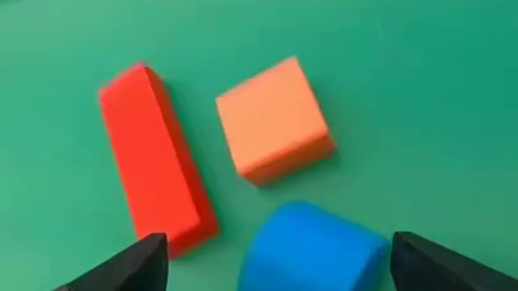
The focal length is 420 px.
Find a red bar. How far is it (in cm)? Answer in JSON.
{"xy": [155, 156], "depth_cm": 15.8}
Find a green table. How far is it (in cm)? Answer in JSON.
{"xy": [494, 86], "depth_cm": 12.8}
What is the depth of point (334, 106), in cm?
15.1
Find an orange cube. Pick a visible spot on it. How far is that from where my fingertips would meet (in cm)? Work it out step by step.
Where the fingertips would meet: at (276, 249), depth ≈ 10.9 cm
Orange cube: at (273, 120), depth ≈ 14.1 cm
Forward = object depth − fingertip depth = 14.1 − 10.9 = 3.2 cm
Right of the fingertips ≈ 0.2 cm
Down from the fingertips ≈ -3.8 cm
Straight-line distance = √(forward² + right² + down²) = √(3.2² + 0.2² + (-3.8)²) = 5.0 cm
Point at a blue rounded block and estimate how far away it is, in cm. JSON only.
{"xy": [312, 277], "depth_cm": 11.4}
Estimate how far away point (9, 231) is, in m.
0.211
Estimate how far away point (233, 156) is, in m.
0.143
